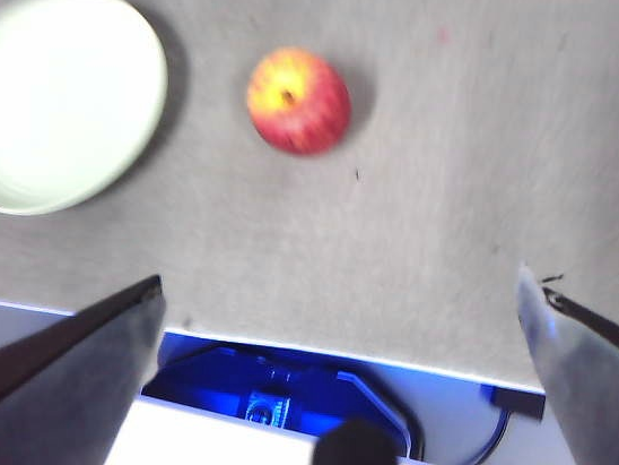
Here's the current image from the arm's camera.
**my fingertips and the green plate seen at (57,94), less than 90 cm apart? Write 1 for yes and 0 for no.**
1

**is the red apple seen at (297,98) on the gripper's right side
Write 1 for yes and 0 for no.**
0

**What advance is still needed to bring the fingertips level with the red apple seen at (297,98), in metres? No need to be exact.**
0.22 m in the pointing direction.

